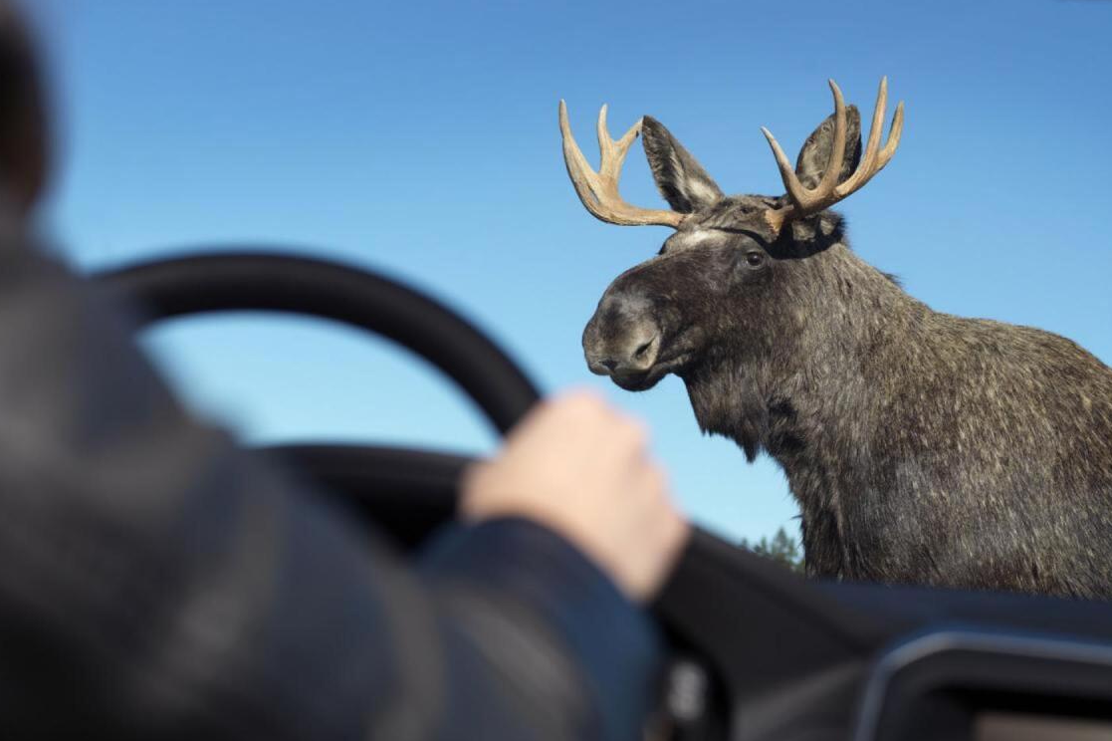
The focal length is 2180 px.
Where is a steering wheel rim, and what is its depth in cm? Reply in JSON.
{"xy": [333, 303], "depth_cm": 133.7}
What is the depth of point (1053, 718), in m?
1.346
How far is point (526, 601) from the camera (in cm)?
121.2
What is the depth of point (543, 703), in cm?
120.7
